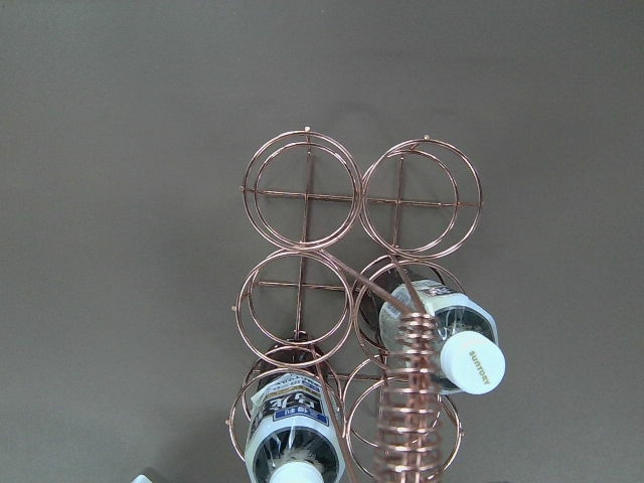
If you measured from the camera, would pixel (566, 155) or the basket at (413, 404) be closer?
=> The basket at (413, 404).
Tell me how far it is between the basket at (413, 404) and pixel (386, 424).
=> Approx. 0.8 in.
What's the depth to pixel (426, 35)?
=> Approx. 17.9 in.
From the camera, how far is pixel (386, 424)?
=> Approx. 11.0 in.
